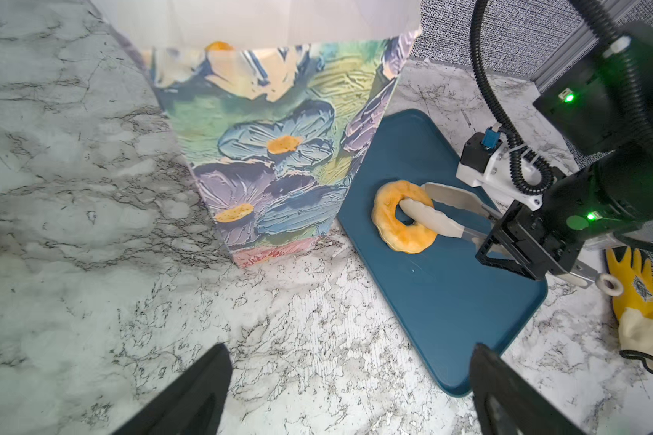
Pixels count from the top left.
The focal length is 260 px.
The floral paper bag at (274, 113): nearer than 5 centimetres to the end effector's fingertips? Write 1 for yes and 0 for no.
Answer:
0
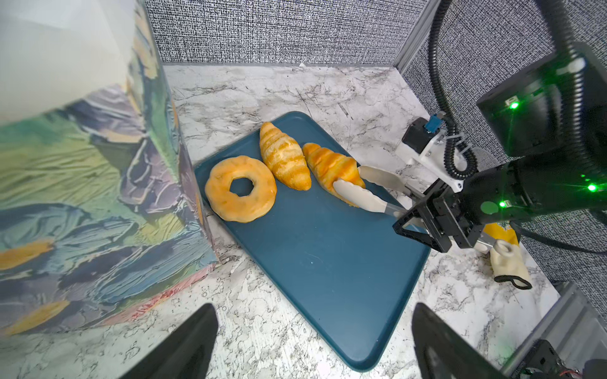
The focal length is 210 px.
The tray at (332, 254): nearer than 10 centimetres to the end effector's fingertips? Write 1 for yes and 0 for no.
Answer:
0
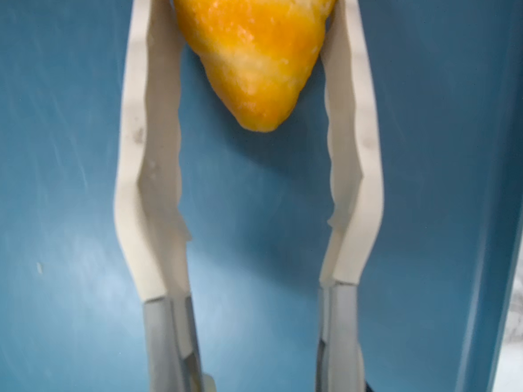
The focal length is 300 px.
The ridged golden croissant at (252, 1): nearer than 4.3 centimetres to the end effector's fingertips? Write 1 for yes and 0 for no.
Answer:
0
